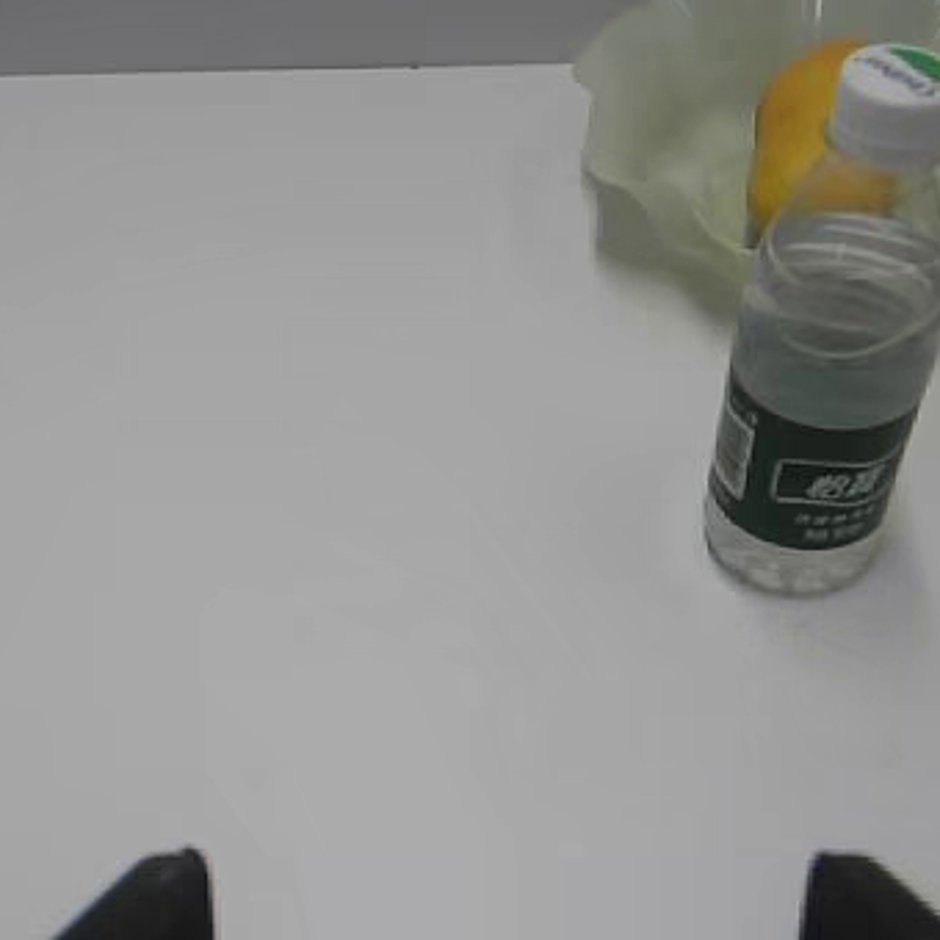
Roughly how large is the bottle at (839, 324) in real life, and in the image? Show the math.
Physical size ≈ 16.7 cm
Edges: (765, 586), (919, 47)
Apparent size = sqrt((919 - 765)^2 + (586 - 47)^2) = 561 px
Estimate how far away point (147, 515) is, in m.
0.479
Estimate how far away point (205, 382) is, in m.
0.527
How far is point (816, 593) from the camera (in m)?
0.447
